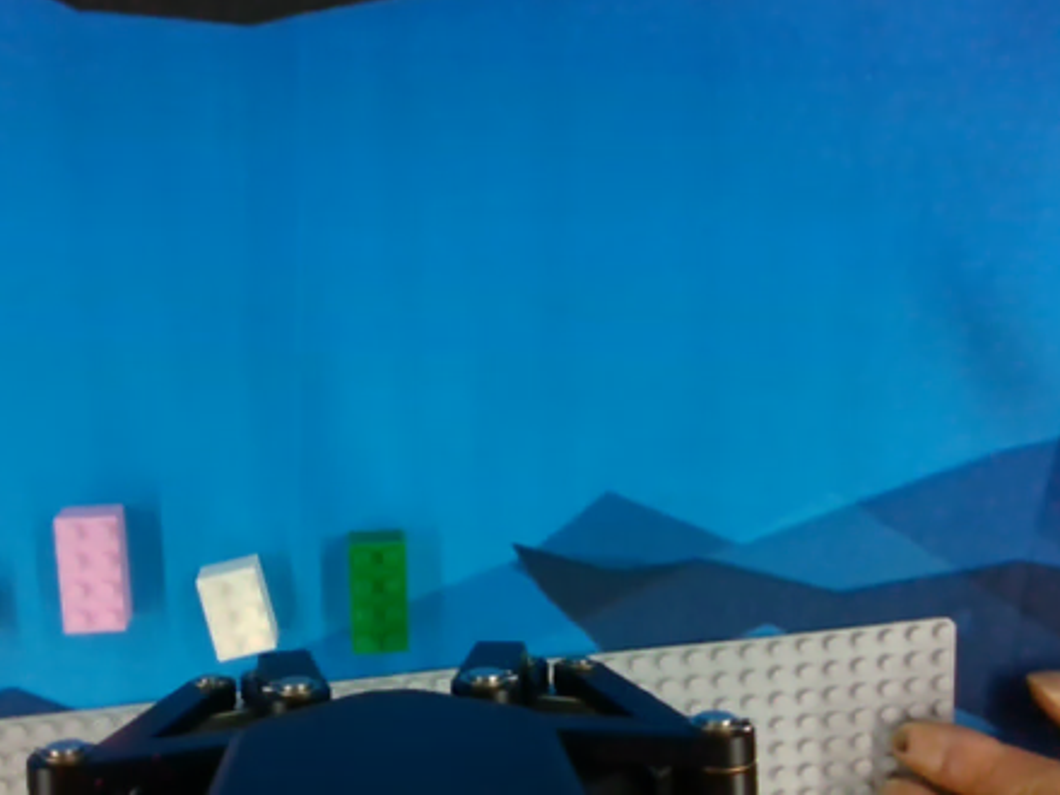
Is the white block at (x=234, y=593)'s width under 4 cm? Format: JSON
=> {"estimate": true}
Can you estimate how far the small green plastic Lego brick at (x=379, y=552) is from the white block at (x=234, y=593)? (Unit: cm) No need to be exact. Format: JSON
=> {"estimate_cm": 4}
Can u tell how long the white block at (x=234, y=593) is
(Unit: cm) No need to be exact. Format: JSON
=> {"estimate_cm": 3}
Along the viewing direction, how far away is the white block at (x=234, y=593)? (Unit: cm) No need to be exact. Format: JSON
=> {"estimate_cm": 29}
